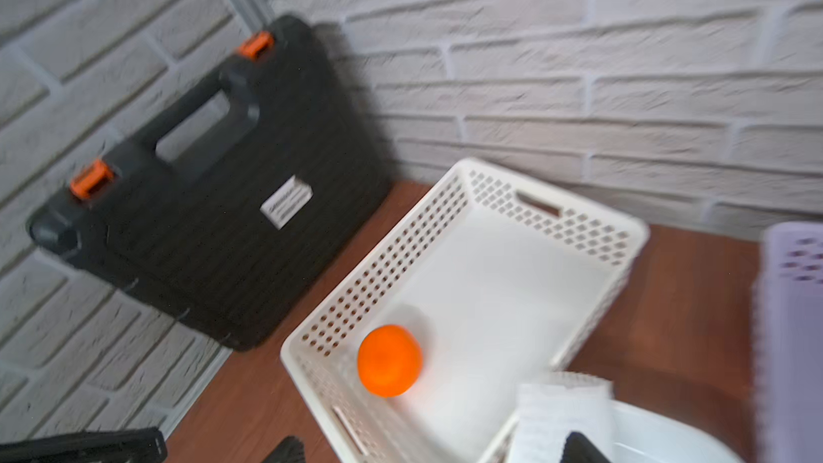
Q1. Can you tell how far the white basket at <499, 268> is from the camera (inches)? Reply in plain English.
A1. It's roughly 17.6 inches from the lens.

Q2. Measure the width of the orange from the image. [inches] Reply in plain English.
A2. My estimate is 2.9 inches.

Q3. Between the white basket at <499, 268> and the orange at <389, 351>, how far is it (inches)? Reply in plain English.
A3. Just about 6.9 inches.

